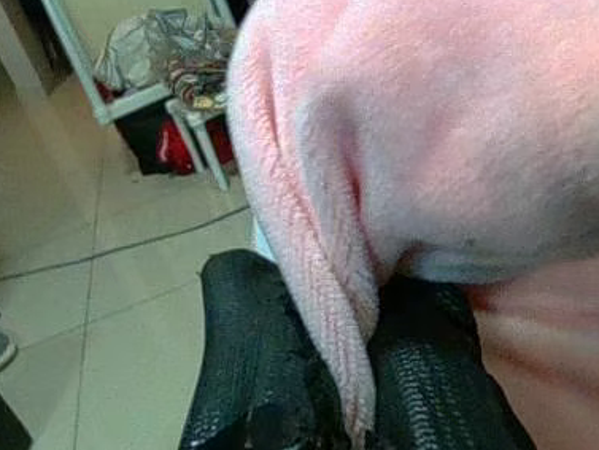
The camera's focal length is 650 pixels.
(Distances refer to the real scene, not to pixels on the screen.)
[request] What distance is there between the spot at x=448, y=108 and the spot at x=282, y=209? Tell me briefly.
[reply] Best guess: 2.0 centimetres.
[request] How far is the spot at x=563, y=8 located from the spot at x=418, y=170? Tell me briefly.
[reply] 2.0 centimetres
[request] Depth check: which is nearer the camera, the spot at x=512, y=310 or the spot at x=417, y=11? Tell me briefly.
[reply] It's the spot at x=417, y=11.
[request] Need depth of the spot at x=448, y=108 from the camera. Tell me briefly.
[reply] Roughly 6.2 centimetres from the viewpoint.
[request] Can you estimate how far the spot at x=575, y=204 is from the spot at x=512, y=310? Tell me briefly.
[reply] Looks like 3.1 centimetres.
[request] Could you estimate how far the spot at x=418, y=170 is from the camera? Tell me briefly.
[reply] Looks like 6.4 centimetres.
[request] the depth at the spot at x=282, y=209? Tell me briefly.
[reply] The depth is 6.8 centimetres.
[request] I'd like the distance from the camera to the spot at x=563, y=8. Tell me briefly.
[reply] The depth is 6.2 centimetres.
